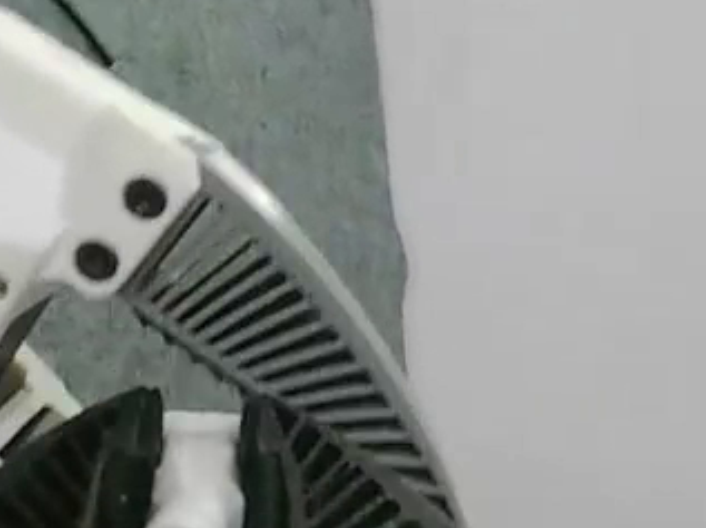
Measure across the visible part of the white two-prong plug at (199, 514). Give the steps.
Real size ≈ 1.1 cm
Opposite edges: (150, 518), (244, 512)
Size in pixels = sqrt((244 - 150)^2 + (518 - 512)^2) = 94 px
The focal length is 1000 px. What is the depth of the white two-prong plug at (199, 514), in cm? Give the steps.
Distance from the camera = focal length * real size / size in pixels = 1000 * 1.1 / 94 = 11.7 cm
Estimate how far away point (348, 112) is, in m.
0.644
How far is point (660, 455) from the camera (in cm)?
50.9
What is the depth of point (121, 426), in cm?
12.5
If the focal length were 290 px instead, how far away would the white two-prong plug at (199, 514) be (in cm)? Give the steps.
Distance from the camera = focal length * real size / size in pixels = 290 * 1.1 / 94 = 3.4 cm
